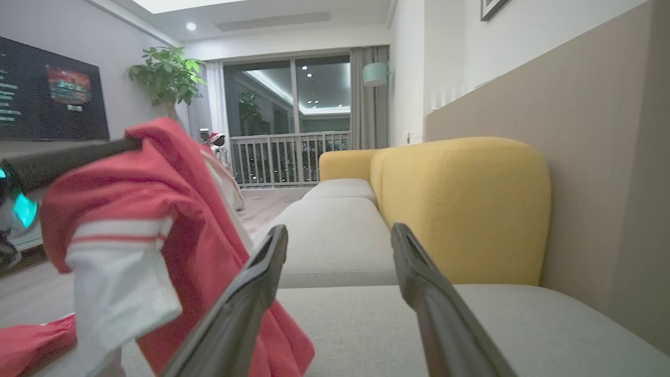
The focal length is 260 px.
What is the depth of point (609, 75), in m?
0.462
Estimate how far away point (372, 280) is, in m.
0.706
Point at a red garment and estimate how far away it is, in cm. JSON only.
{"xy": [147, 184], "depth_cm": 16.8}
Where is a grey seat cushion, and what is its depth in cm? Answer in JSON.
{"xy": [341, 252], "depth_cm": 79.1}
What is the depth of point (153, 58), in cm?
300.3
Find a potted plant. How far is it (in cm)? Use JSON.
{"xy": [168, 71], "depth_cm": 302.5}
